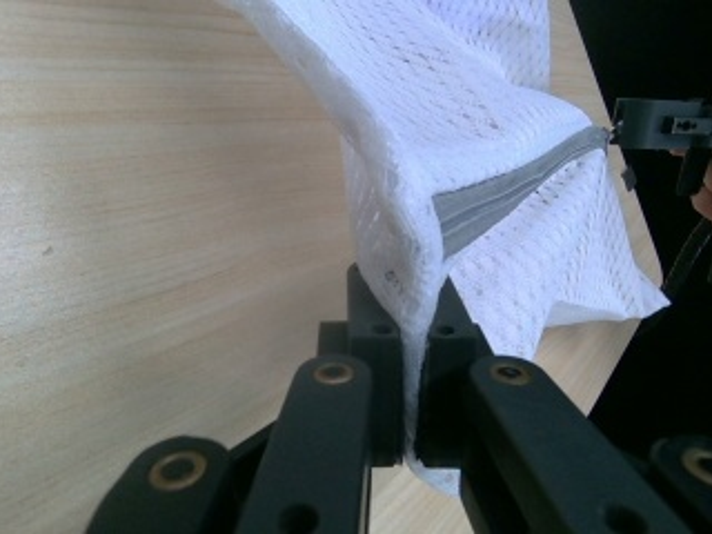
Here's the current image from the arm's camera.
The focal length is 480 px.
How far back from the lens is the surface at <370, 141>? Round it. 10 cm.
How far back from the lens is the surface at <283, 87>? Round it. 17 cm.
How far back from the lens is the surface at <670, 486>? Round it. 5 cm.
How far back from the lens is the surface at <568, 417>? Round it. 6 cm.
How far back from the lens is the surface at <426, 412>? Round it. 8 cm.
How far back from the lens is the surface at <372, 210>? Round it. 10 cm.
